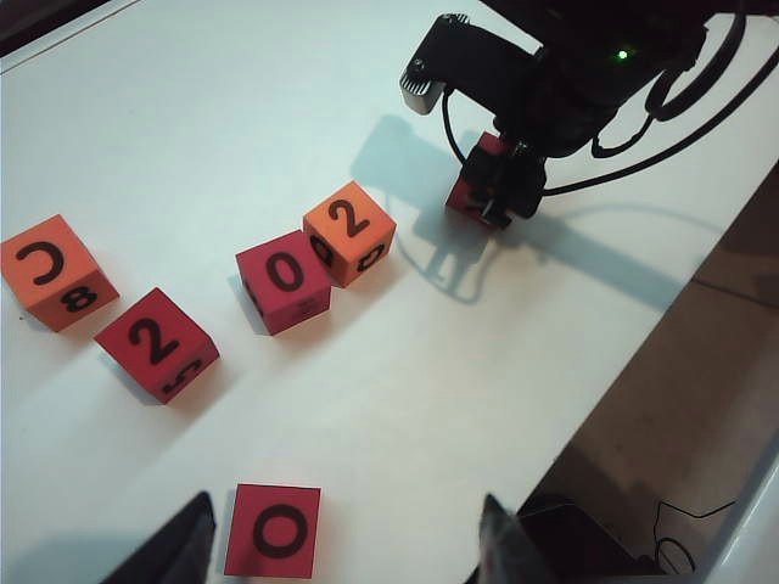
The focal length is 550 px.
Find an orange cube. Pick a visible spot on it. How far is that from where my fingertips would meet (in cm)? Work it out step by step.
Where the fingertips would meet: at (345, 514), depth ≈ 9.5 cm
Orange cube: at (52, 273), depth ≈ 36.4 cm
Ahead = object depth − fingertip depth = 36.4 − 9.5 = 26.9 cm
Right of the fingertips ≈ -21.8 cm
Down from the fingertips ≈ -5.1 cm
Distance = √(ahead² + right² + down²) = √(26.9² + (-21.8)² + (-5.1)²) = 35.0 cm
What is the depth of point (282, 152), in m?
0.485
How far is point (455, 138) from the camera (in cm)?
52.2
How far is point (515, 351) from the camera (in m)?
0.452
